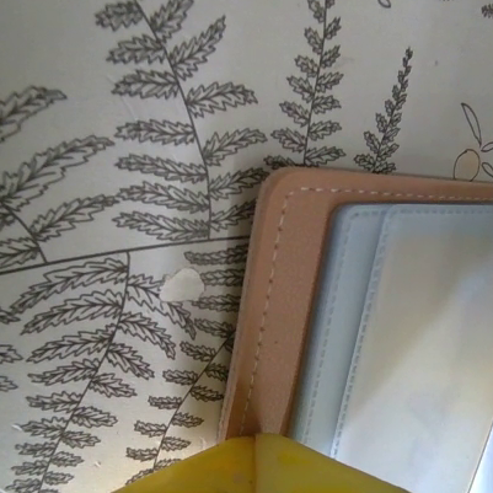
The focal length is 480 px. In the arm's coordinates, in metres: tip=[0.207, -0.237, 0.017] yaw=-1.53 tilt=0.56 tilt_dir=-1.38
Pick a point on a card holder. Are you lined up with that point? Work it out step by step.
Card holder: at (274, 307)
Spot straight below the gripper: (247, 449)
Offset right in the image ≈ 0.004 m
Offset up in the image ≈ 0.031 m
Image right, in the arm's axes = (cos(yaw), sin(yaw)) = (cos(-1.53), sin(-1.53)) = (0.041, -0.999)
Image up, in the arm's axes = (-sin(yaw), cos(yaw)) = (0.999, 0.041)
Move = offset right × image right + offset up × image up = 0.004 × (0.041, -0.999) + 0.031 × (0.999, 0.041) = (0.031, -0.003) m
New position = tip + move = (0.207, -0.237) + (0.031, -0.003) = (0.238, -0.240) m
Length of the move = √(0.031² + (-0.003)²) = 0.031 m
Lined up (within 0.02 m)? 0.031 ≥ 0.02, so no
